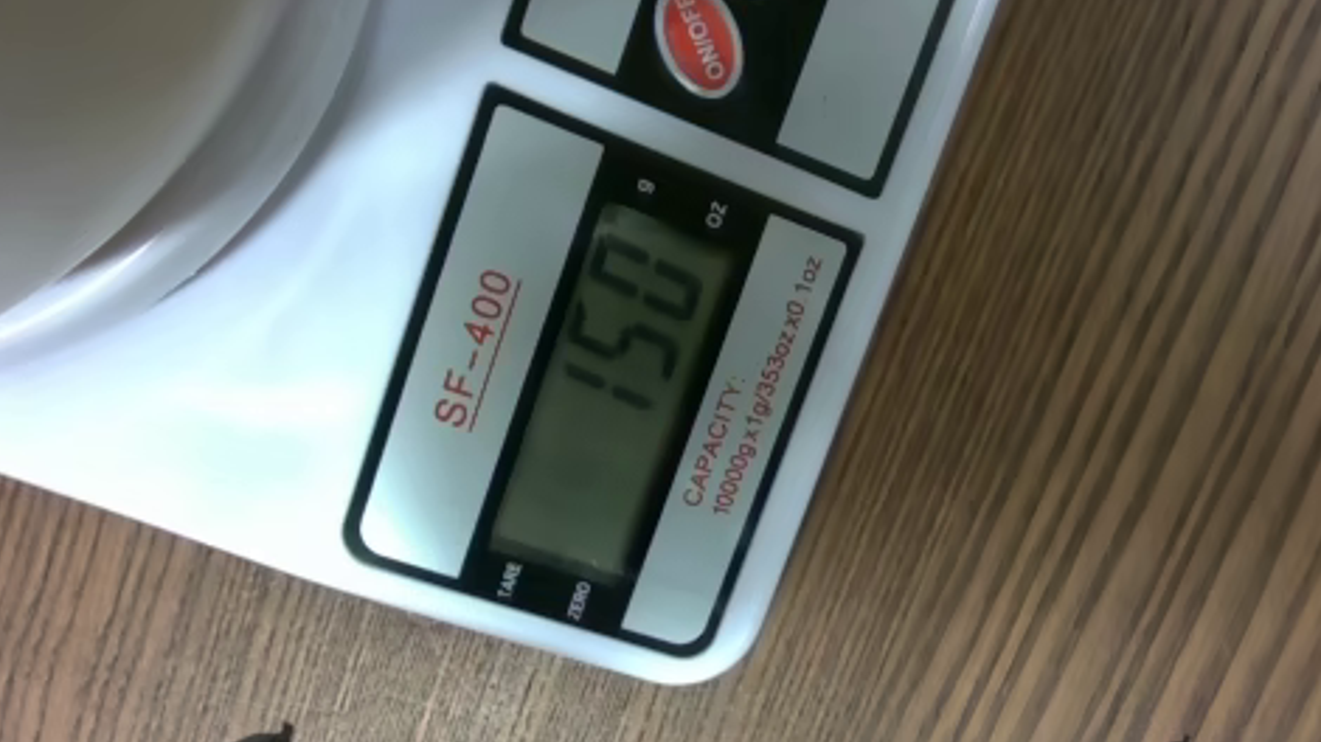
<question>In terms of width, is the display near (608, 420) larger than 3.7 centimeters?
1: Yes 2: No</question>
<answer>2</answer>
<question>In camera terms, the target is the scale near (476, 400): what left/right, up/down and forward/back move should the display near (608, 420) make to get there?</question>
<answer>Left by 2 centimeters, up by 0 centimeters and back by 0 centimeters</answer>
